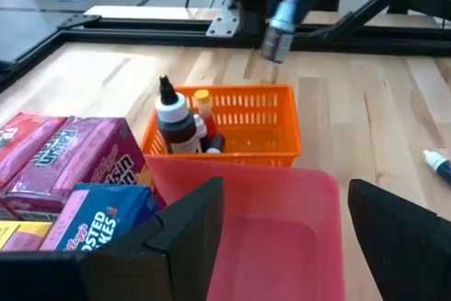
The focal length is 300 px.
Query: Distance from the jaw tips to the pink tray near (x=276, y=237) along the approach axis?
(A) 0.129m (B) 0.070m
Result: A
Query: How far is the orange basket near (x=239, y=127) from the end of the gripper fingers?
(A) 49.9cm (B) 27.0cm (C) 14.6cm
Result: B
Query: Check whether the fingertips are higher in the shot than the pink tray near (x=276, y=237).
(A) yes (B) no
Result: A
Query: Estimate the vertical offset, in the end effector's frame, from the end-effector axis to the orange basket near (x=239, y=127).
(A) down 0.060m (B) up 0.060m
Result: A
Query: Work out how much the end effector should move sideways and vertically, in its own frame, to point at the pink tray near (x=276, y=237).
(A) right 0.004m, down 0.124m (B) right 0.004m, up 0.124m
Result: A
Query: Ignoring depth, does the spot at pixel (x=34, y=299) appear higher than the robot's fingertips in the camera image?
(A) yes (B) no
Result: B
